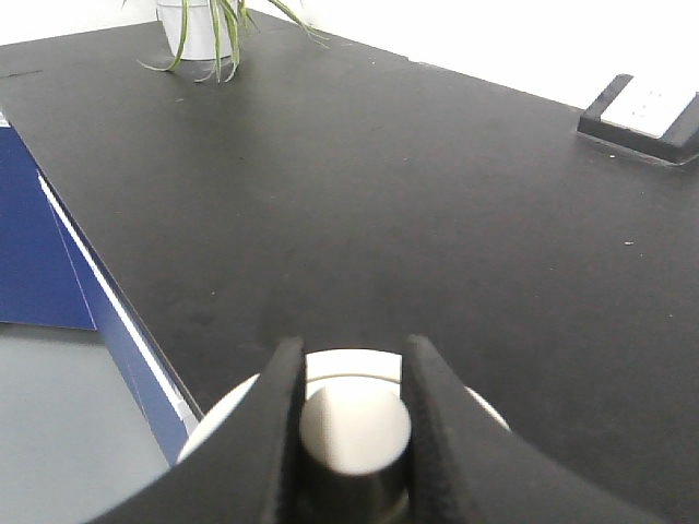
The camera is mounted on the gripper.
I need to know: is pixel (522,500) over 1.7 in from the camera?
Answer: yes
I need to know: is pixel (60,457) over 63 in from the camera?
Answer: no
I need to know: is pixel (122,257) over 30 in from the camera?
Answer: no
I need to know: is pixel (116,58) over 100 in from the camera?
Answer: no
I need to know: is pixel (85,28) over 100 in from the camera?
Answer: no
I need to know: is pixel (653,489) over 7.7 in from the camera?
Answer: yes
